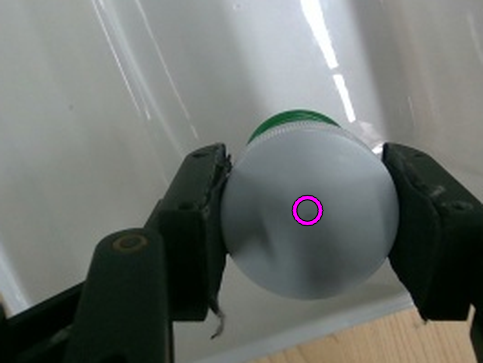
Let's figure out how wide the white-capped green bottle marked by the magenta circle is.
40mm.
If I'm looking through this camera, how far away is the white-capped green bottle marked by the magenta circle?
86mm.
